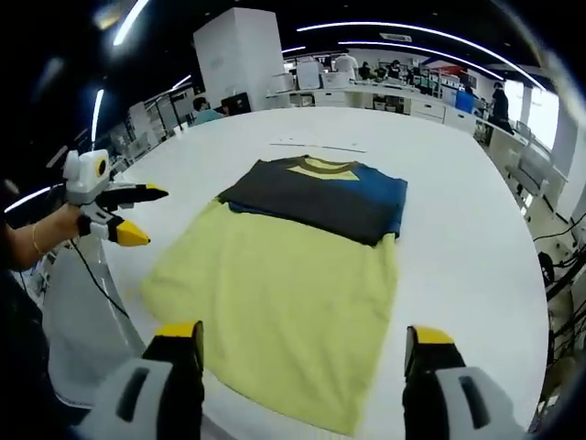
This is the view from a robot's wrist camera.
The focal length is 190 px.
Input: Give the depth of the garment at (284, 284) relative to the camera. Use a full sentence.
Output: The garment at (284, 284) appears at a camera distance of 221 millimeters.
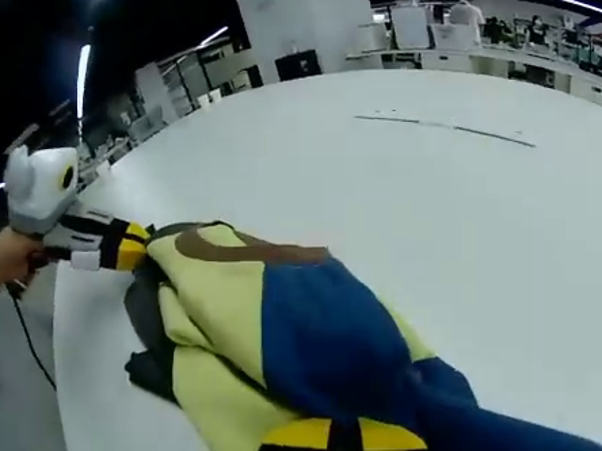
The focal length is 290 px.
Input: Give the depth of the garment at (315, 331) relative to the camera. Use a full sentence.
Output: The garment at (315, 331) appears at a camera distance of 121 millimeters.
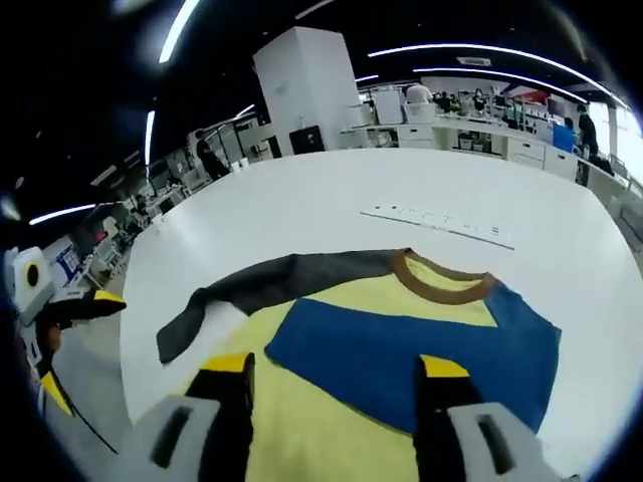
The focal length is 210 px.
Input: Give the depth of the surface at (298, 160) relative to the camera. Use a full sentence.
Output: The surface at (298, 160) appears at a camera distance of 1085 millimeters.
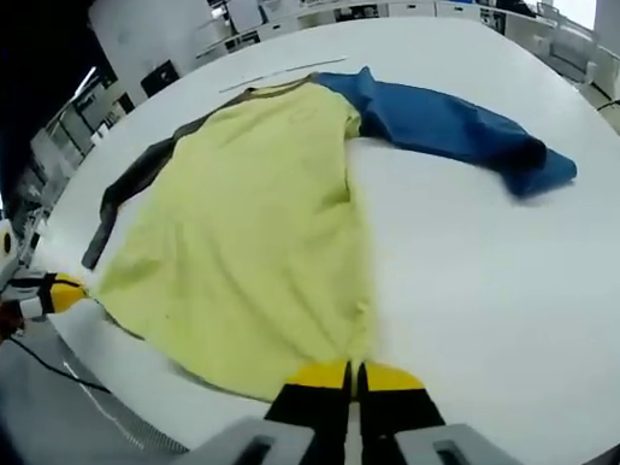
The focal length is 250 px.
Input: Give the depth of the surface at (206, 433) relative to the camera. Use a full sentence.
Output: The surface at (206, 433) appears at a camera distance of 122 millimeters.
